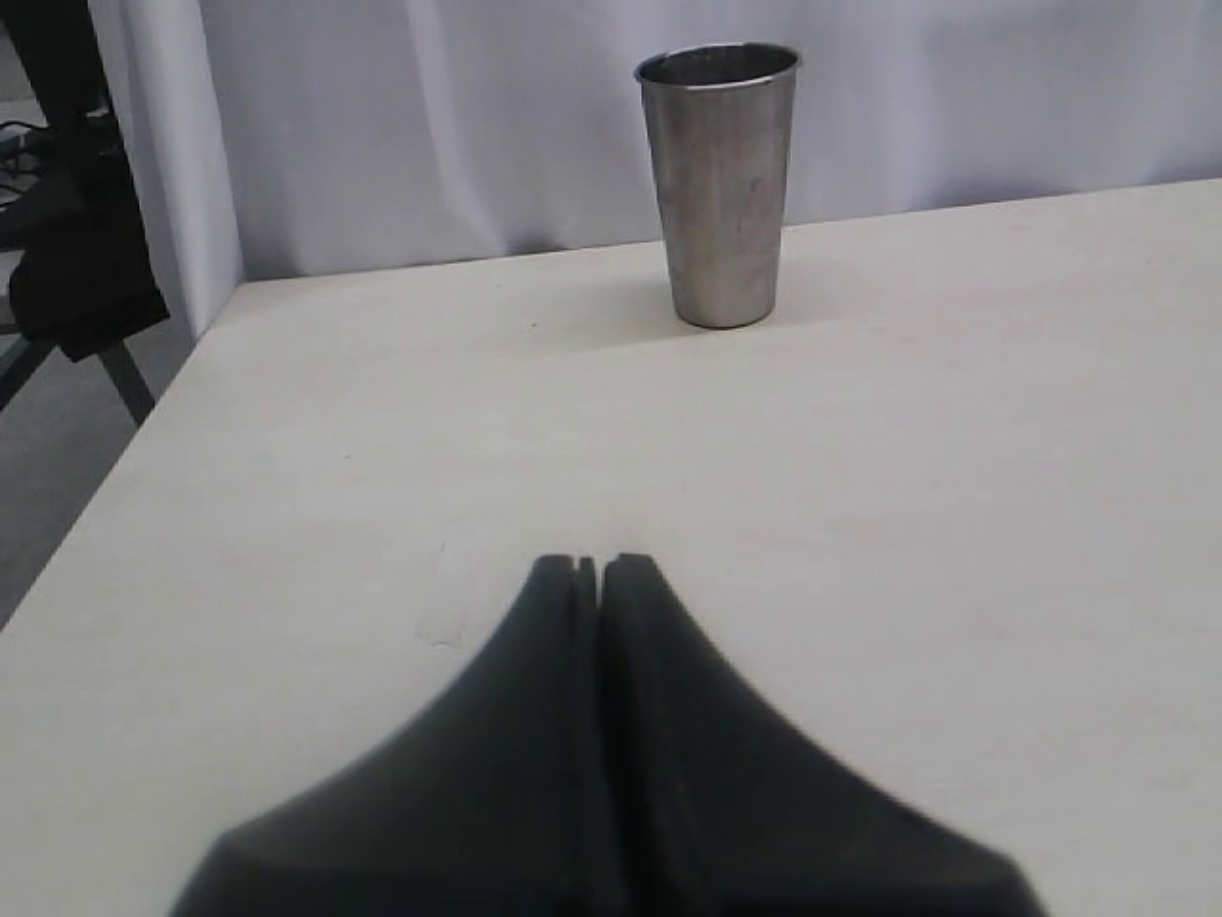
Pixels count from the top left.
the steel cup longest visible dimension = 6.4 in
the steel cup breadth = 2.8 in
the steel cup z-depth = 19.6 in
